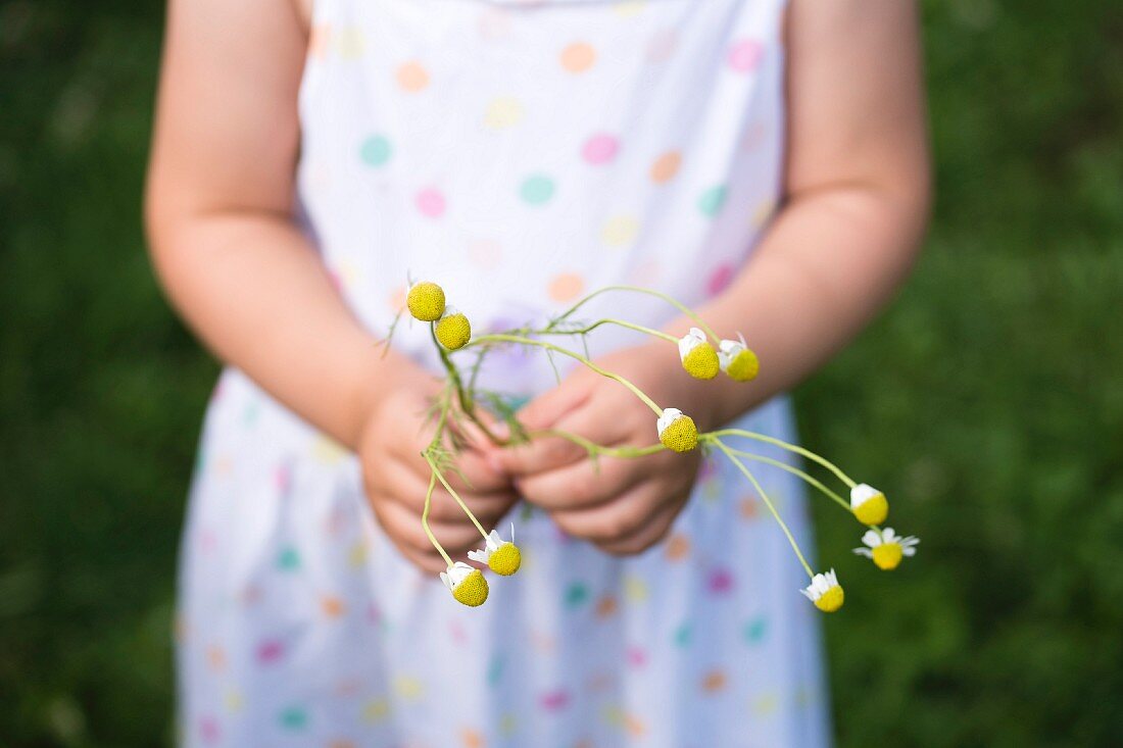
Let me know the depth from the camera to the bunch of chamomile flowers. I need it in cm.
63.6 centimeters.

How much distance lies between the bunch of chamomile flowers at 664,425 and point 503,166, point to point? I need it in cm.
26.2 centimeters.

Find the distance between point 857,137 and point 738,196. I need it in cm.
5.8 centimeters.

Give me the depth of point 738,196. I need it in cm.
89.5 centimeters.

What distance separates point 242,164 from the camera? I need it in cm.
87.0 centimeters.

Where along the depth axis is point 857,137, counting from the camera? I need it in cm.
88.1 centimeters.

